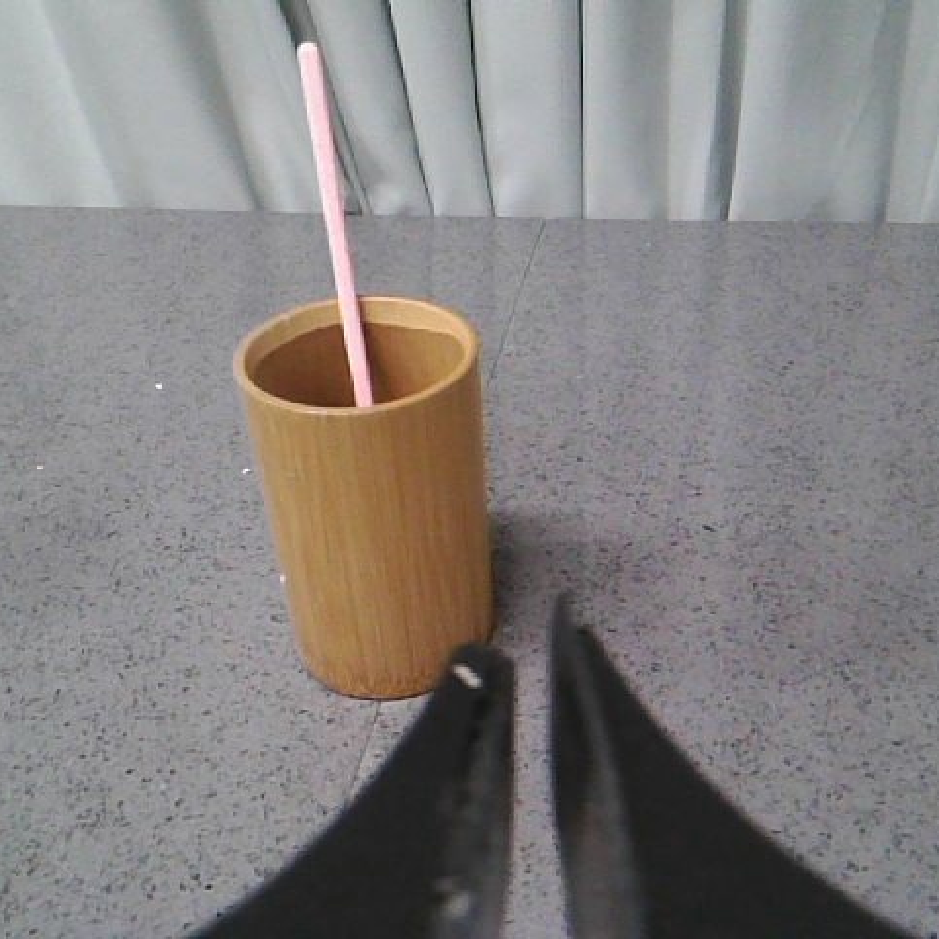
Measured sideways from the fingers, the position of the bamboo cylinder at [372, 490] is 5 cm to the left.
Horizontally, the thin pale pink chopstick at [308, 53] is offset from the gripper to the left.
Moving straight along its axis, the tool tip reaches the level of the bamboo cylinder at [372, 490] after 19 cm.
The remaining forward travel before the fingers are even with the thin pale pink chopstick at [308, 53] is 23 cm.
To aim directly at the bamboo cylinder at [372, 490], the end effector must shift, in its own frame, down.
